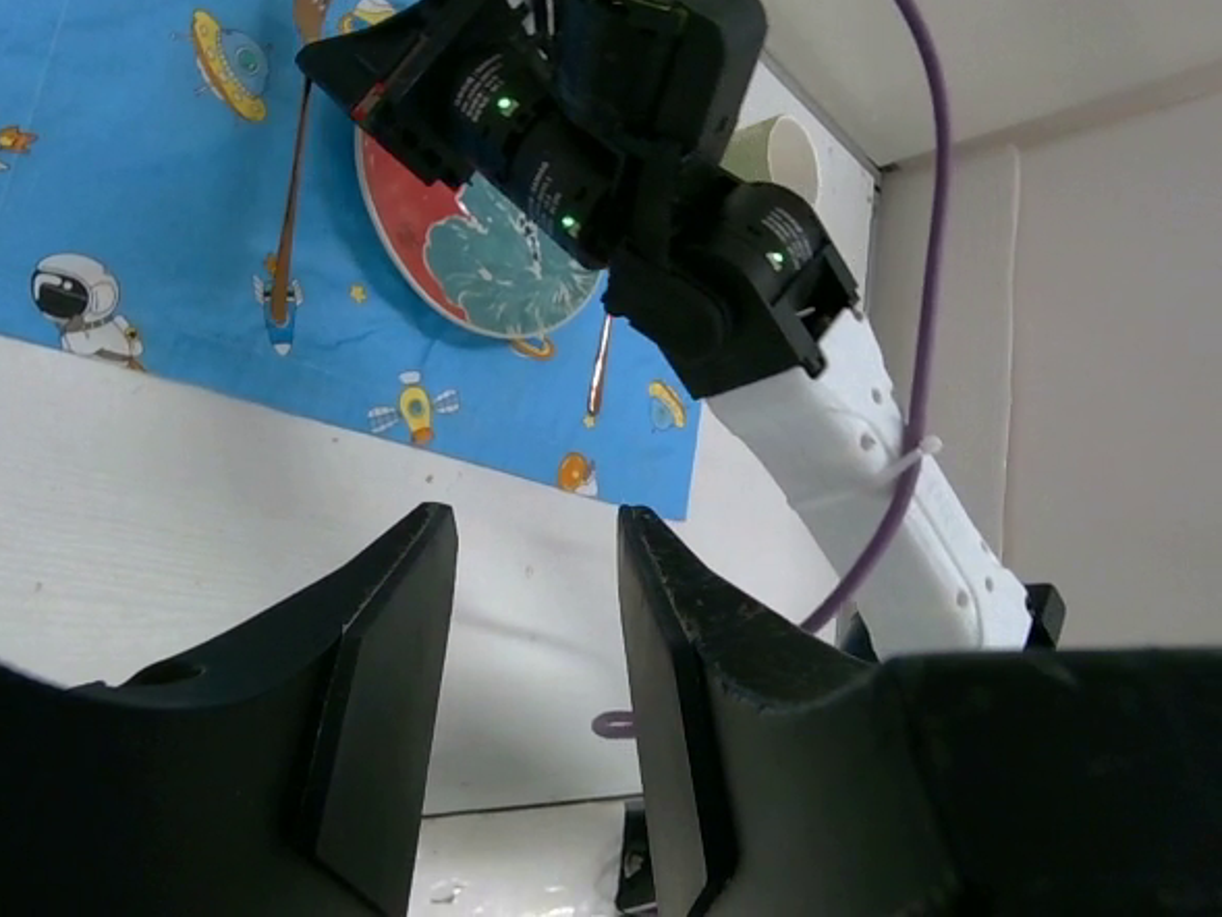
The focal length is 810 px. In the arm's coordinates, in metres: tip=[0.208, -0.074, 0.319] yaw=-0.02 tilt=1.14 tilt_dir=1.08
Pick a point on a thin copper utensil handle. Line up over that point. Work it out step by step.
Thin copper utensil handle: at (293, 191)
Going straight down, the gripper lands at: (80, 495)
Offset right in the image ≈ 0.102 m
Offset up in the image ≈ 0.167 m
Image right, in the arm's axes = (cos(yaw), sin(yaw)) = (cos(-0.02), sin(-0.02)) = (1.000, -0.020)
Image up, in the arm's axes = (-sin(yaw), cos(yaw)) = (0.020, 1.000)
Move = offset right · image right + offset up · image up = 0.102 · (1.000, -0.020) + 0.167 · (0.020, 1.000) = (0.105, 0.165) m
Goal = tip + move = (0.208, -0.074) + (0.105, 0.165) = (0.313, 0.091) m
Distance to move = √(0.105² + 0.165²) = 0.196 m
Lined up before moving (within 0.02 m)? 0.196 ≥ 0.02, so no
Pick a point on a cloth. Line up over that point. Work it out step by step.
Cloth: at (94, 220)
Going straight down, the gripper lands at: (80, 495)
Offset right in the image ≈ 0.002 m
Offset up in the image ≈ 0.129 m
Image right, in the arm's axes = (cos(yaw), sin(yaw)) = (cos(-0.02), sin(-0.02)) = (1.000, -0.020)
Image up, in the arm's axes = (-sin(yaw), cos(yaw)) = (0.020, 1.000)
Move = offset right · image right + offset up · image up = 0.002 · (1.000, -0.020) + 0.129 · (0.020, 1.000) = (0.005, 0.129) m
Goal = tip + move = (0.208, -0.074) + (0.005, 0.129) = (0.213, 0.055) m
Distance to move = √(0.005² + 0.129²) = 0.129 m
Lined up before moving (within 0.02 m)? 0.129 ≥ 0.02, so no
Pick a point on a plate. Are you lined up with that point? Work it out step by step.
Plate: at (463, 247)
Going straight down, the gripper lands at: (80, 495)
Offset right in the image ≈ 0.216 m
Offset up in the image ≈ 0.154 m
Image right, in the arm's axes = (cos(yaw), sin(yaw)) = (cos(-0.02), sin(-0.02)) = (1.000, -0.020)
Image up, in the arm's axes = (-sin(yaw), cos(yaw)) = (0.020, 1.000)
Move = offset right · image right + offset up · image up = 0.216 · (1.000, -0.020) + 0.154 · (0.020, 1.000) = (0.219, 0.150) m
Goal = tip + move = (0.208, -0.074) + (0.219, 0.150) = (0.427, 0.076) m
Distance to move = √(0.219² + 0.150²) = 0.265 m
Lined up (within 0.02 m)? 0.265 ≥ 0.02, so no
